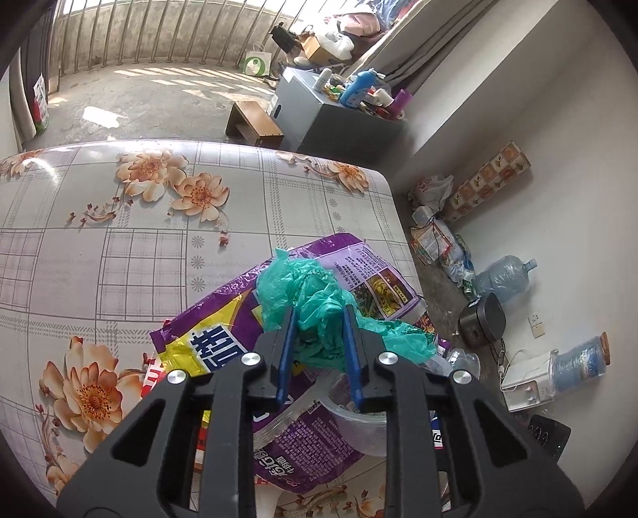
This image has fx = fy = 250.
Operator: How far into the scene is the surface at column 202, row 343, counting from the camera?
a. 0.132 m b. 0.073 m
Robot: a.
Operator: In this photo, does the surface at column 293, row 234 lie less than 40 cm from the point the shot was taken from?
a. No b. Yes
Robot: b.
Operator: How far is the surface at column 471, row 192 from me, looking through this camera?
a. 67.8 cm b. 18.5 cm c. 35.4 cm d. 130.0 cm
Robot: d.
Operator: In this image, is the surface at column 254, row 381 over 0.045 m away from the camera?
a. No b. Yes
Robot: b.
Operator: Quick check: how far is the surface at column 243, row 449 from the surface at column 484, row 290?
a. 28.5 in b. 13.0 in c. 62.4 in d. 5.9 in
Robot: c.
